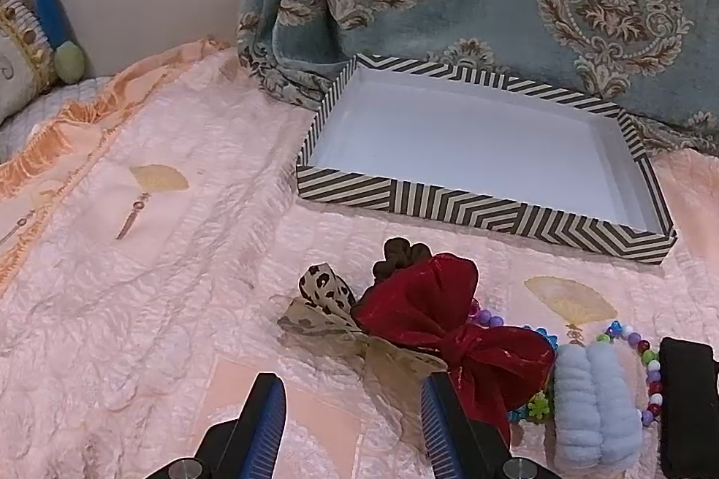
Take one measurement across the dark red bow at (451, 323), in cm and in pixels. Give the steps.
Real span ≈ 9.6 cm
Edges: (392, 274), (535, 393)
Span in pixels = sqrt((535 - 392)^2 + (393 - 274)^2) = 186 px
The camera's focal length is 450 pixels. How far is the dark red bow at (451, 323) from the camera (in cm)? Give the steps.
Distance = focal length * real span / span in pixels = 450 * 9.6 / 186 = 23.2 cm
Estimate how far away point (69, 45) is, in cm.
59.9
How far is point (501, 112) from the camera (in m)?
0.467
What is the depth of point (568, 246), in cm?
34.3
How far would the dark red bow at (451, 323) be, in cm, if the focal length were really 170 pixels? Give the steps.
Distance = focal length * real span / span in pixels = 170 * 9.6 / 186 = 8.8 cm
